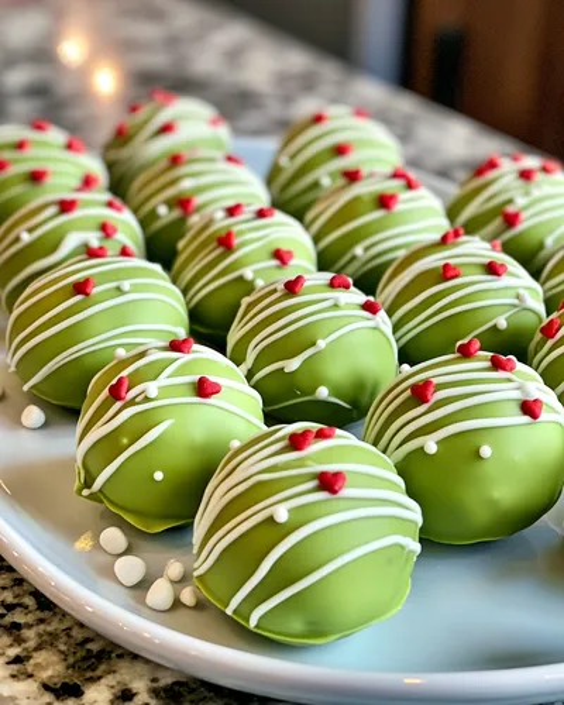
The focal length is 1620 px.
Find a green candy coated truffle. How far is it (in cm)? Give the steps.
Location: (306, 536)
Edge pixels: (196, 533), (416, 539)
Size in pixels = √((416 − 196)² + (539 − 533)²) = 220 px
True size ≈ 3.8 cm
Distance from the camera = focal length × true size / size in pixels = 1620 × 3.8 / 220 = 28.0 cm
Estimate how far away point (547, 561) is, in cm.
30.7
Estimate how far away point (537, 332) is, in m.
0.34
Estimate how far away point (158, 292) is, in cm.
34.9
